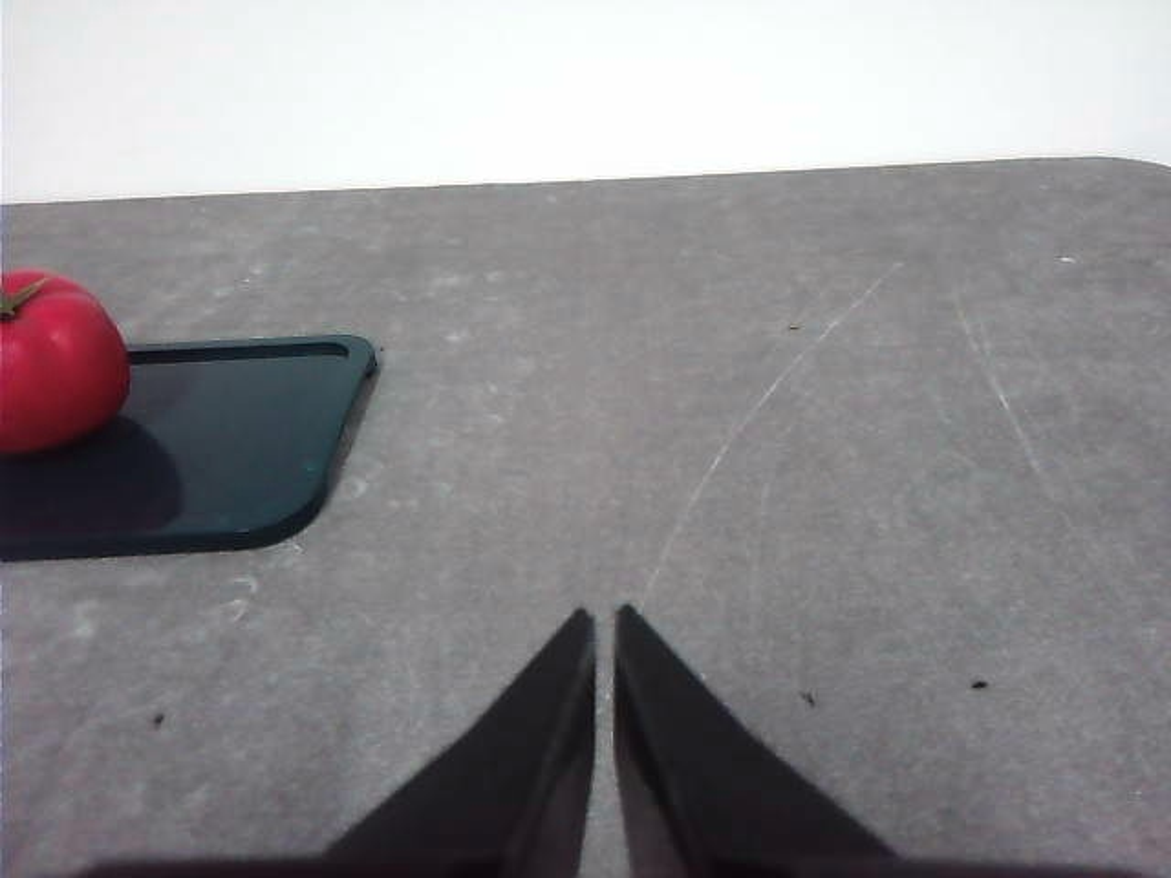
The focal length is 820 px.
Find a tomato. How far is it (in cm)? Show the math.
Pixel: (63, 352)
Edges: (64, 277), (64, 441)
Span in pixels = 441 - 277 = 164 px
Real span ≈ 7.2 cm
Depth = focal length * real span / span in pixels = 820 * 7.2 / 164 = 36.0 cm
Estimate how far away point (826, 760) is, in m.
0.232
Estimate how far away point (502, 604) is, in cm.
28.6
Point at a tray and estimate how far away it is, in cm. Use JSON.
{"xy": [213, 458], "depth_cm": 35.4}
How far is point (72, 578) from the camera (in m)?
0.303
